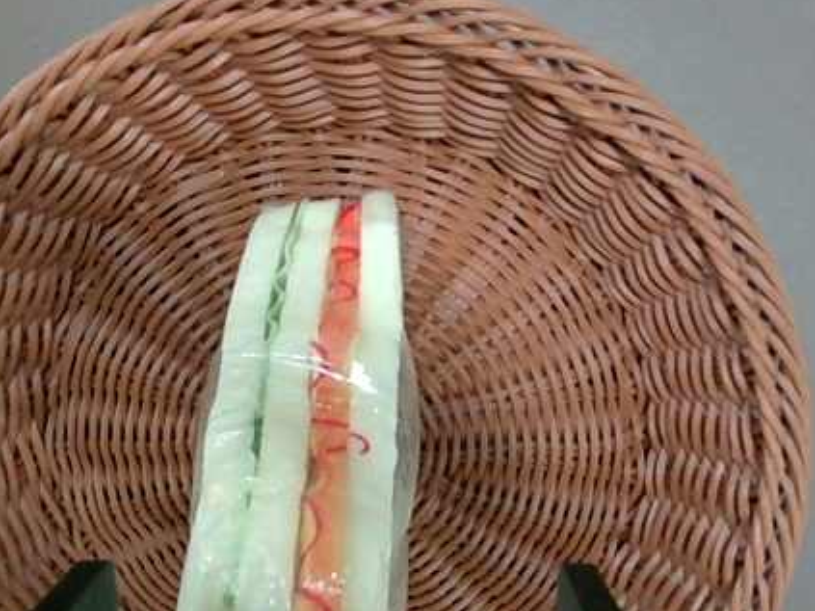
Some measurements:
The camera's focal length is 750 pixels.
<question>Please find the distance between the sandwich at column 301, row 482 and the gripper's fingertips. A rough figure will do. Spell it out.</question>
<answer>twenty-six millimetres</answer>
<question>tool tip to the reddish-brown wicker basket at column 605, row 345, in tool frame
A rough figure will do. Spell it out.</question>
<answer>right: eighty-six millimetres / up: thirty-two millimetres / forward: one hundred five millimetres</answer>
